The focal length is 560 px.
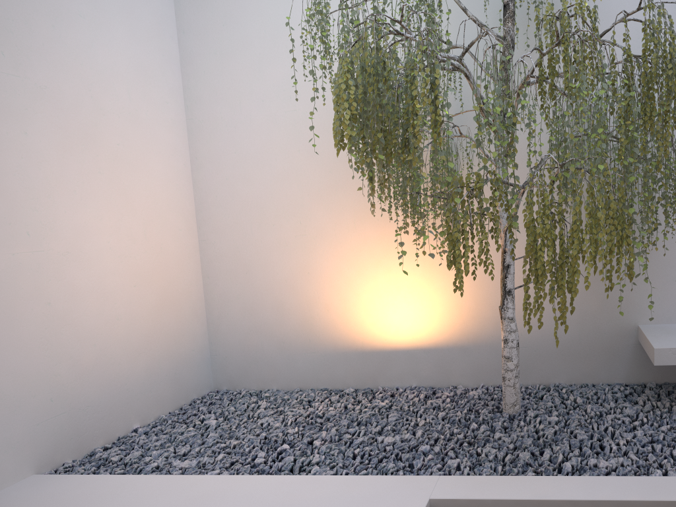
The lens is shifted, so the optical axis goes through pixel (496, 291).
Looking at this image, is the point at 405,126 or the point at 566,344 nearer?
the point at 405,126

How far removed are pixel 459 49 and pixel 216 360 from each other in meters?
2.90

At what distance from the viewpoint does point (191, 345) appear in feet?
13.2

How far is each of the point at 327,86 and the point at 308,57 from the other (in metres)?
1.05

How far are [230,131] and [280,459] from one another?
2437 mm

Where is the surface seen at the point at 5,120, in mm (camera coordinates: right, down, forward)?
(-2412, -836, 2722)

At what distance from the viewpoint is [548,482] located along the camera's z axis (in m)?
2.44

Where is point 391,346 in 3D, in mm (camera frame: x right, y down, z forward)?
(-748, 409, 4068)

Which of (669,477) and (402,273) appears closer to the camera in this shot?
(669,477)

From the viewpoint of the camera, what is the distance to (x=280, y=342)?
4.17 meters

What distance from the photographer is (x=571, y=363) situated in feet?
12.9

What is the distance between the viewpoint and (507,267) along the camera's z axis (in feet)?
11.0

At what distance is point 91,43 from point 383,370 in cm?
271

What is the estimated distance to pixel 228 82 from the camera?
396 centimetres

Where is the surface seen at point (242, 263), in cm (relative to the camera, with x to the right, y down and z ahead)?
(-187, -20, 412)

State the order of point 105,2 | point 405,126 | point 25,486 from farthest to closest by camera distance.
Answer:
point 105,2 → point 25,486 → point 405,126

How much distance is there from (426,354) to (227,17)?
9.12ft

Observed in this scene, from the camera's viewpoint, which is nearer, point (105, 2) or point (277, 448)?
point (277, 448)

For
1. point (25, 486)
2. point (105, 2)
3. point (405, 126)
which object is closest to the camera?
point (405, 126)

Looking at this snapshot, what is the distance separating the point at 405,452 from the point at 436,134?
5.42ft

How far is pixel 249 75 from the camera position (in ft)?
12.9

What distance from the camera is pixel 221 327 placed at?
166 inches

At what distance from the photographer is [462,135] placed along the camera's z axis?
10.3ft
